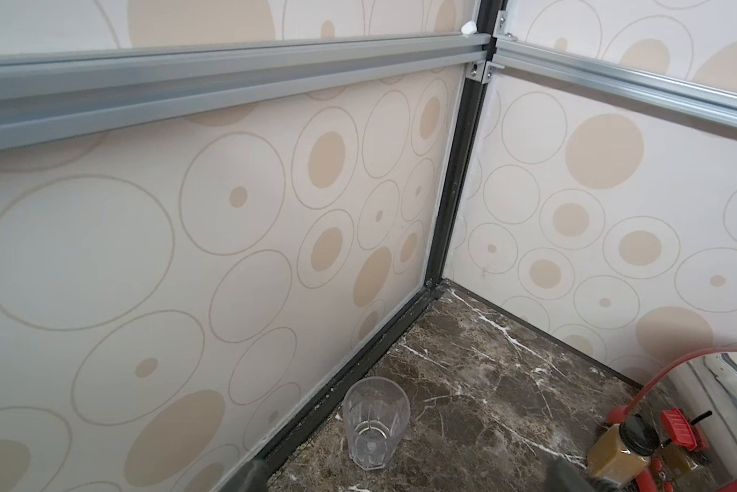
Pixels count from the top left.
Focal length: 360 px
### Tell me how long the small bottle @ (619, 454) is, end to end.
I make the small bottle @ (619, 454) about 0.097 m.

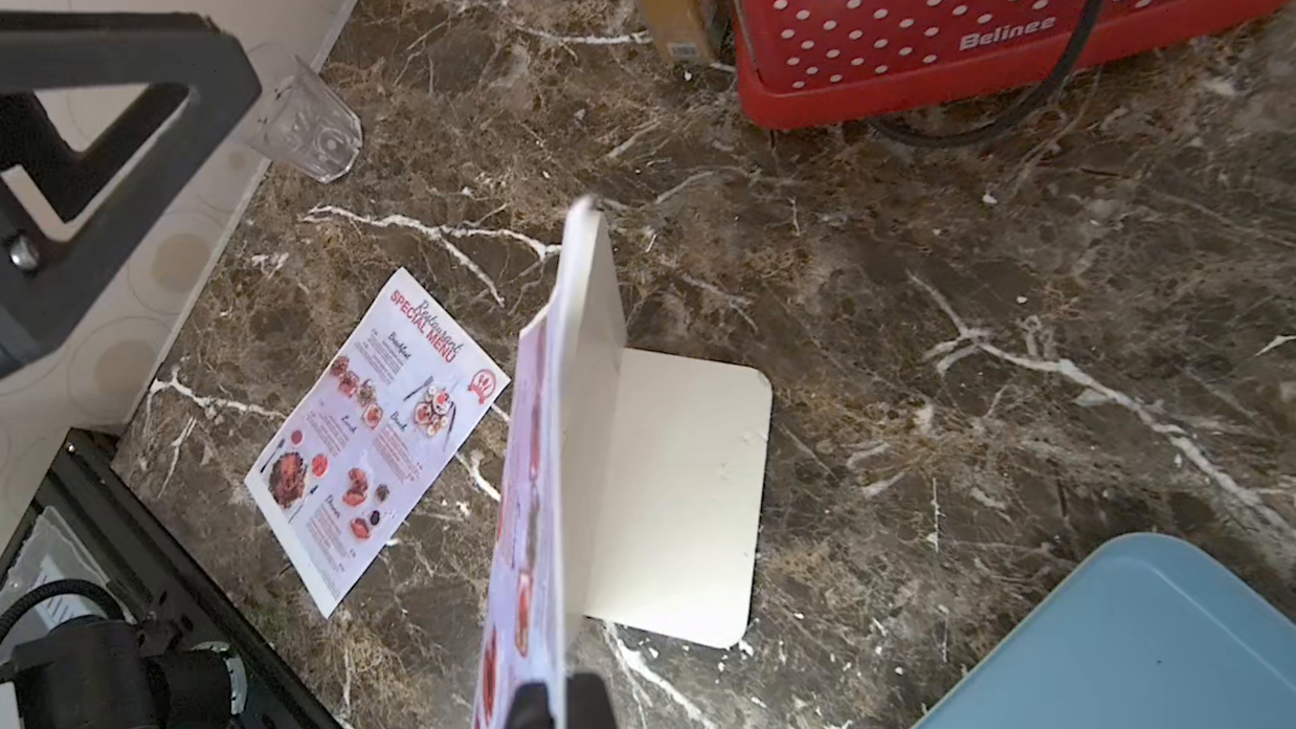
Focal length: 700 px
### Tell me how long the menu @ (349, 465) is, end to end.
I make the menu @ (349, 465) about 0.209 m.

